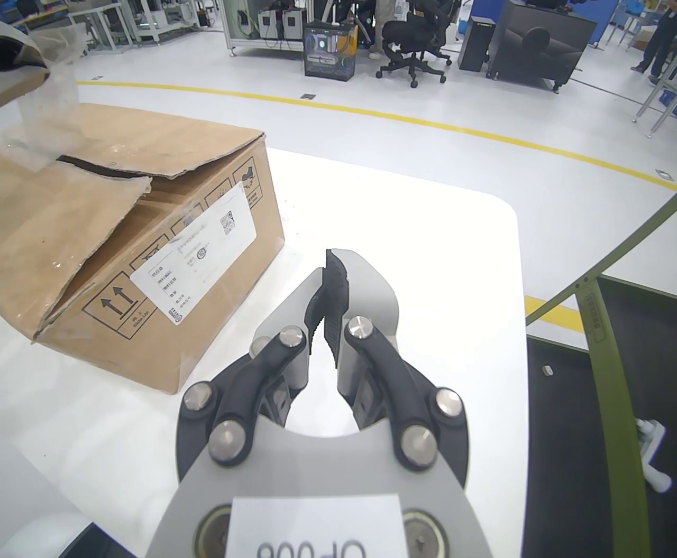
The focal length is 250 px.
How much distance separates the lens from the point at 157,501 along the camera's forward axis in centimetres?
20.9

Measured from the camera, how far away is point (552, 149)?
5.561 feet

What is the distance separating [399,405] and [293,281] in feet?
0.933

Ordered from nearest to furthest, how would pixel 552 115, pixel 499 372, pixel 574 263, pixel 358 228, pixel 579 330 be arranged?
pixel 499 372 < pixel 358 228 < pixel 579 330 < pixel 574 263 < pixel 552 115

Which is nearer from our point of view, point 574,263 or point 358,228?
point 358,228

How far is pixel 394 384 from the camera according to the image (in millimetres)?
70

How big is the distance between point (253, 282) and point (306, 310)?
0.243 meters

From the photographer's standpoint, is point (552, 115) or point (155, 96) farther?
point (155, 96)

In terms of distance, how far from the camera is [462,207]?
424 millimetres

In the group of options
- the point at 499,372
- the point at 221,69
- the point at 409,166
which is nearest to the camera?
the point at 499,372

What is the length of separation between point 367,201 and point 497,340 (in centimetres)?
28.2

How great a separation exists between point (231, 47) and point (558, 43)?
342.3 centimetres

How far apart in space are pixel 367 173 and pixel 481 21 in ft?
10.995

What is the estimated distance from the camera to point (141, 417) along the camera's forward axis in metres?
0.248

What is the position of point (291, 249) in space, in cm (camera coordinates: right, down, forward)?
(-5.6, -3.2, 37.5)

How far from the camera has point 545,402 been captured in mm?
664

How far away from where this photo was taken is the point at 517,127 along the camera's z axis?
1880 mm

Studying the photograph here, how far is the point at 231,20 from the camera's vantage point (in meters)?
2.676

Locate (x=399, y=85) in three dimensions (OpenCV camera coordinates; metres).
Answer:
(0.663, -1.756, 2.316)

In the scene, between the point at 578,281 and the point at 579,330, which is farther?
the point at 579,330

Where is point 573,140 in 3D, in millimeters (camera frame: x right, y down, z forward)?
(1889, -1008, 1782)

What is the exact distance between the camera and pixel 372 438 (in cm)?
6.0

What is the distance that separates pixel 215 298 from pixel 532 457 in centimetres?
83.8
